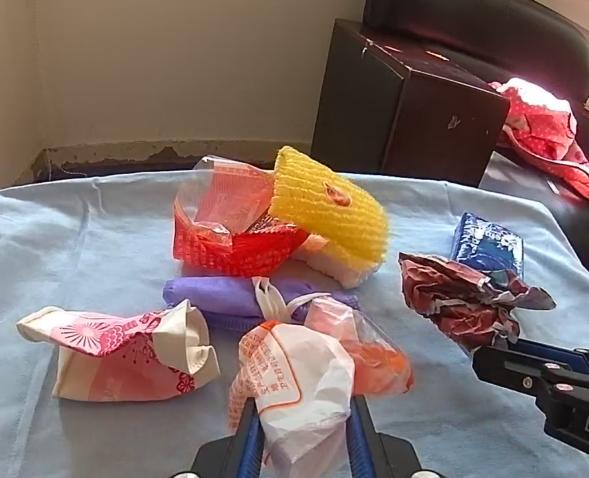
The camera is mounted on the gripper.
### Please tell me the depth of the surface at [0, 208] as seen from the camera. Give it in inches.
9.3 in

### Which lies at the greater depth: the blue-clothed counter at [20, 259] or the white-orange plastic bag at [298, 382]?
the blue-clothed counter

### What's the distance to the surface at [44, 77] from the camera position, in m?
1.041 m

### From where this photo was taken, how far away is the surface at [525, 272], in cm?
28.6 cm

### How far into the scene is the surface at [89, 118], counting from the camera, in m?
1.186 m

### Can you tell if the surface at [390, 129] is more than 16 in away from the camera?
yes

